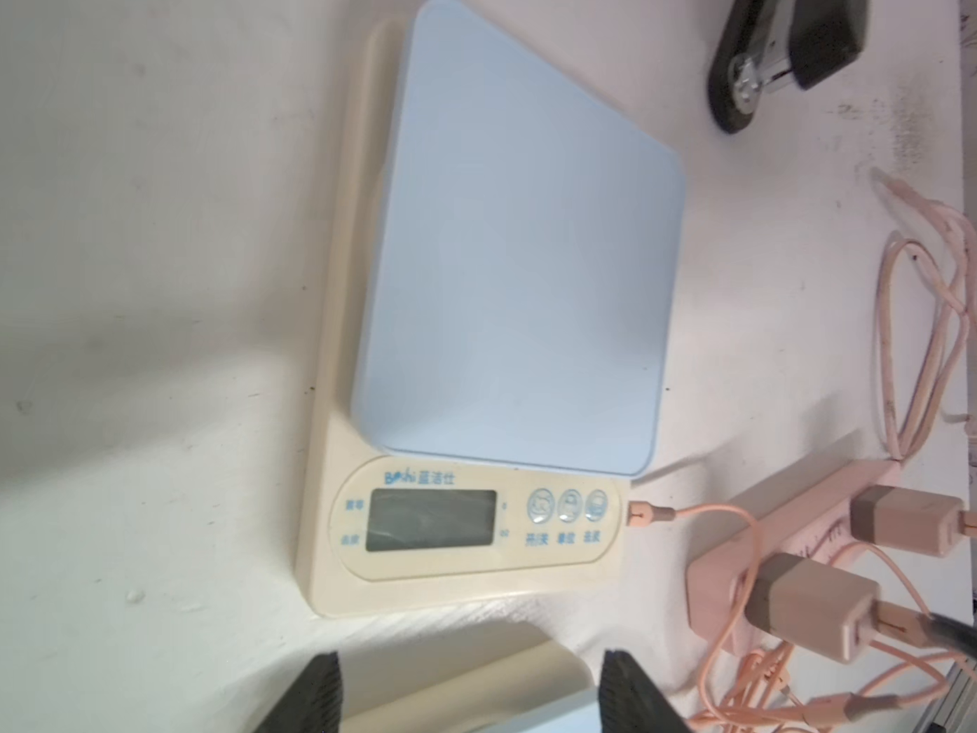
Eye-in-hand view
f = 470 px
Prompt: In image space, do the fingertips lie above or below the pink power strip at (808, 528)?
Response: In the frame, the fingertips are below the pink power strip at (808, 528).

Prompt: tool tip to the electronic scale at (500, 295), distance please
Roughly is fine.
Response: Close to 10 cm.

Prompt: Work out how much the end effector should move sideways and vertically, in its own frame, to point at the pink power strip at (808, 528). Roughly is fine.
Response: The gripper should go 19 cm to the right and 9 cm down.

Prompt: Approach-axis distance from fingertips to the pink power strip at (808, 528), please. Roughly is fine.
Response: Approximately 15 cm.

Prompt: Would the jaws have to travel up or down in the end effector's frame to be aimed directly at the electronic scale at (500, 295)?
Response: To aim directly at the electronic scale at (500, 295), the end effector must shift, in its own frame, up.

